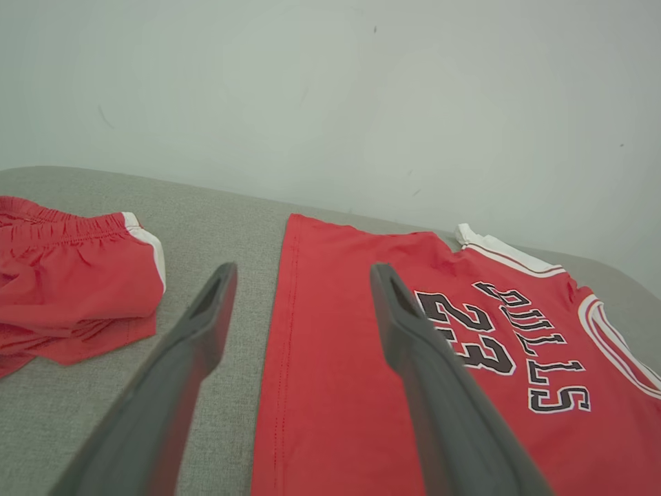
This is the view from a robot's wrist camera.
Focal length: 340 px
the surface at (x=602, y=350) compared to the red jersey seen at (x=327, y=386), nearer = the red jersey seen at (x=327, y=386)
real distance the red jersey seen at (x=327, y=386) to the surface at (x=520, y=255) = 389 millimeters
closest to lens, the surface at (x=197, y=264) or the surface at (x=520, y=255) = the surface at (x=197, y=264)
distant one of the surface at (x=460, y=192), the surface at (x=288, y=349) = the surface at (x=460, y=192)
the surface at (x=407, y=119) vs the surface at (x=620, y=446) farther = the surface at (x=407, y=119)
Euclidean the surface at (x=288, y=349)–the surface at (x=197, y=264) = 115 millimeters
